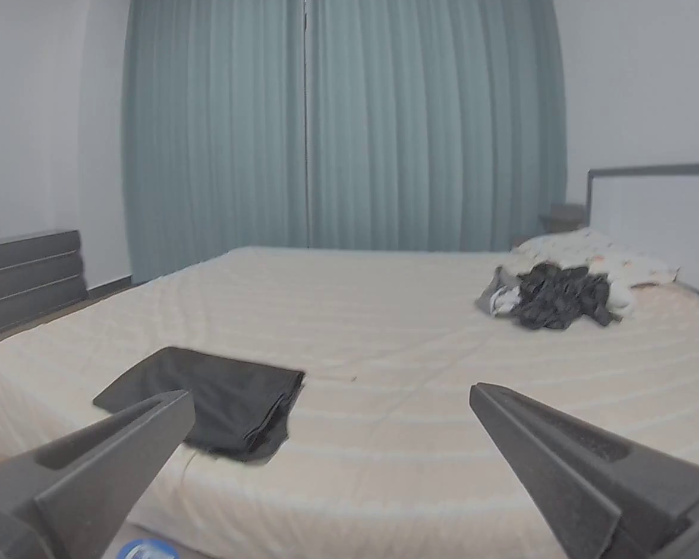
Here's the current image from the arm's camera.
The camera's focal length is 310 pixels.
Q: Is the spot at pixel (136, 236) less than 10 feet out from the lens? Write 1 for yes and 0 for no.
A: 1
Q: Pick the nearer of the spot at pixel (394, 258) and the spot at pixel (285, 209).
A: the spot at pixel (394, 258)
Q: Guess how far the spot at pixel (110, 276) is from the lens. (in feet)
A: 6.9 feet
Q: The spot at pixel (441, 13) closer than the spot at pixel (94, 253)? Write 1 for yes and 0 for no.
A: 1
